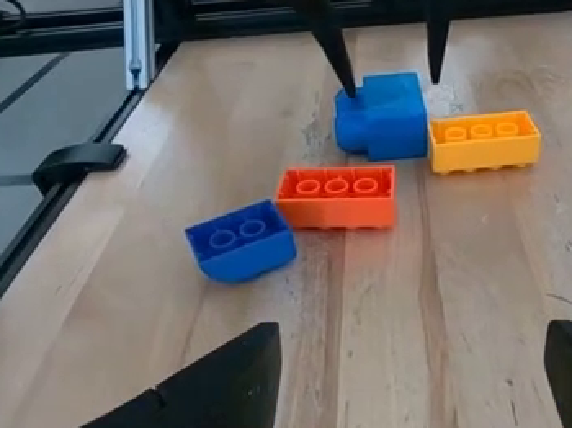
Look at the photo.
Input: L/R offset to the orange-red brick seen at [337, 196] from the tips? A rough figure will do.
Output: 2 centimeters left
Input: need to line the fingers up with the rounded blue brick seen at [237, 240], which way, left or right?
Output: left
Input: In this picture, the yellow brick seen at [484, 139] is left of the gripper or right?
Output: right
Input: Determine whether the blue block seen at [383, 115] is within 40 centimeters of the end-effector fingertips.
Output: yes
Input: How far does the hand have to reach forward to get level with the rounded blue brick seen at [237, 240]? A rough figure will do.
Output: about 16 centimeters
